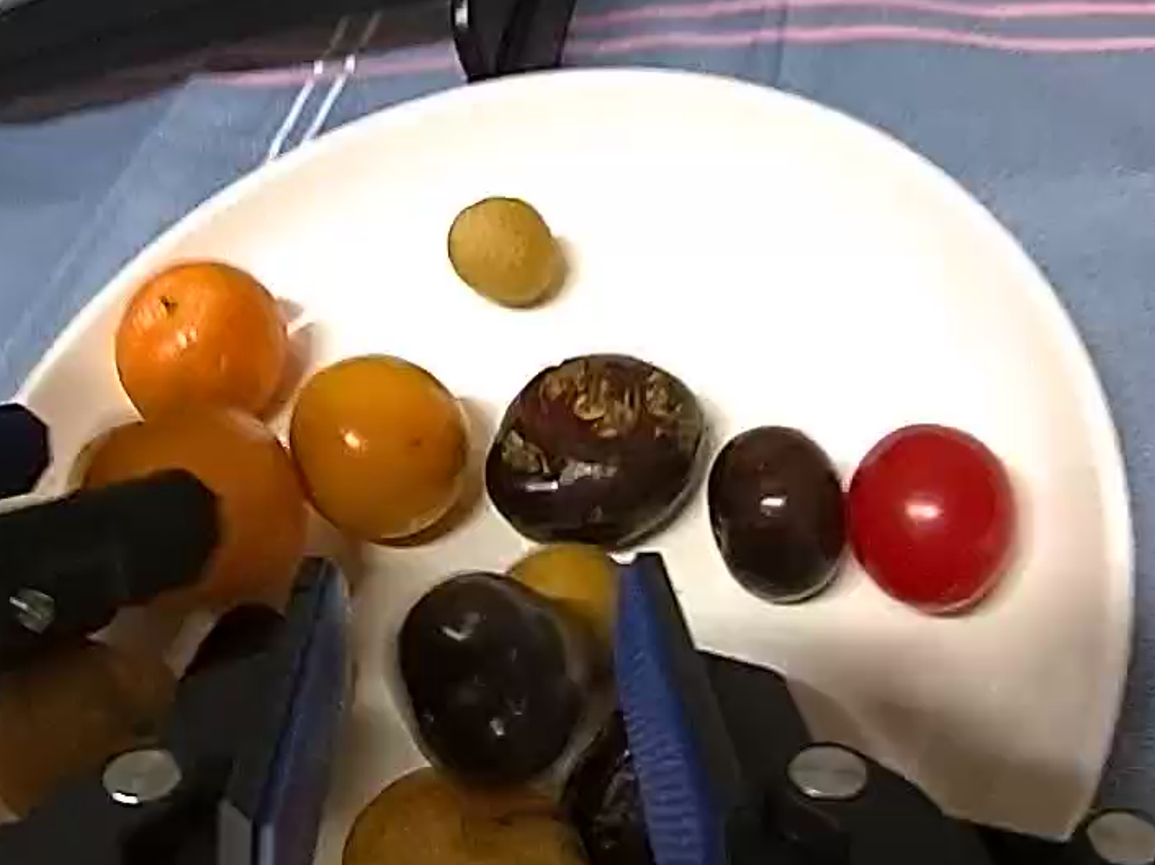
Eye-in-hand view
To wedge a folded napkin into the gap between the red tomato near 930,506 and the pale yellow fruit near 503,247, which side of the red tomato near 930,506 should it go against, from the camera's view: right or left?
Left.
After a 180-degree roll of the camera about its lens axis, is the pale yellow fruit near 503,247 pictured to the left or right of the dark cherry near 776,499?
Right.
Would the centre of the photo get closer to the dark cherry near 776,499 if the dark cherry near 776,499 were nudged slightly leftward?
Yes.
